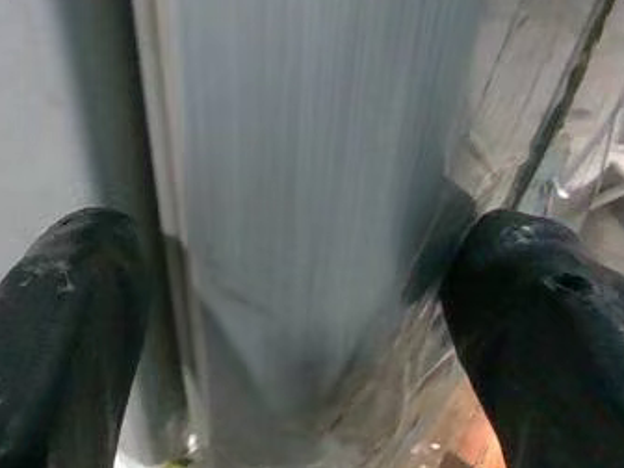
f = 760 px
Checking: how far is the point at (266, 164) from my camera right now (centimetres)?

8.0 centimetres

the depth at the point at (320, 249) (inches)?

3.5 inches

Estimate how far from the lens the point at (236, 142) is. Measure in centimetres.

7.8 centimetres

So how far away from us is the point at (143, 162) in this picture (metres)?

0.096 metres

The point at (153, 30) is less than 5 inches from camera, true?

Yes

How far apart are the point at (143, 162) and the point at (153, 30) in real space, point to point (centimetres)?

2.4 centimetres

